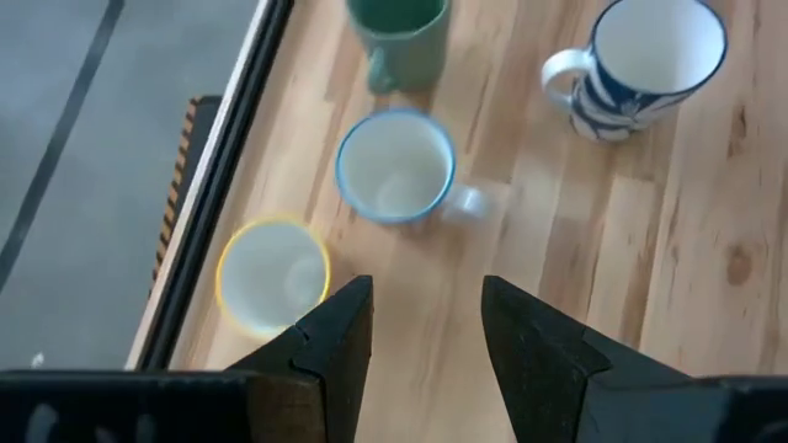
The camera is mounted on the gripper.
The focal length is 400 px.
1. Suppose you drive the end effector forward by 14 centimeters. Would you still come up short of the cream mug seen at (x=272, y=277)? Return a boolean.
true
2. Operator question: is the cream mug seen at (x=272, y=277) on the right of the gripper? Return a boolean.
false
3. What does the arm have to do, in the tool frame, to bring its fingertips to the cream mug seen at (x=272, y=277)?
10.4 centimeters left / 8.4 centimeters down / 17.1 centimeters forward
